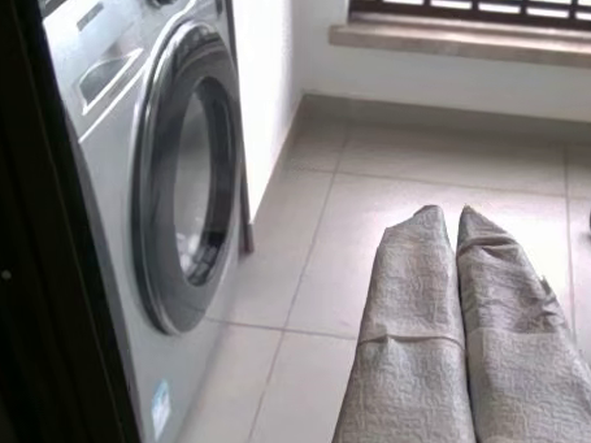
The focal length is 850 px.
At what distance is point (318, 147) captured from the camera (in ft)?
7.117

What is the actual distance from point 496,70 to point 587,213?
1.447ft

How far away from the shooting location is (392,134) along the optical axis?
2.196 metres

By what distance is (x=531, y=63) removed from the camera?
2094mm

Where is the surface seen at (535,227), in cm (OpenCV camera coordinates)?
(55.0, 1.7, 190.0)

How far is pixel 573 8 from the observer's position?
6.959 feet

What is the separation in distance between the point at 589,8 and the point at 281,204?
92.1 centimetres

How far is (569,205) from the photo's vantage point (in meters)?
1.960

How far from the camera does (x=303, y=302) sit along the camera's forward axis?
1.755 m

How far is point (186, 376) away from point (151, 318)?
9.66 inches

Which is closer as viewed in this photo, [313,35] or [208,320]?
[208,320]

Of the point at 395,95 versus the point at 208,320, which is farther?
the point at 395,95

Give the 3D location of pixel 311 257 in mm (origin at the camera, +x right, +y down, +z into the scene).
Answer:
(38, 84, 1854)

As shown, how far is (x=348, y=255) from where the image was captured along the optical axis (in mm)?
1855

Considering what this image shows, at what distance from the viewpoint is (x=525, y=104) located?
7.104ft

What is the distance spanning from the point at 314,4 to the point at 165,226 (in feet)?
3.655

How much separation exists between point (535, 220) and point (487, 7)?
59.6 cm

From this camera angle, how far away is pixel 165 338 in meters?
1.281

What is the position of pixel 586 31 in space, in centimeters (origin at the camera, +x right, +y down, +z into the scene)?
(73.4, -47.5, 211.9)

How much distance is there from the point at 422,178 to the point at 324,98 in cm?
38.9
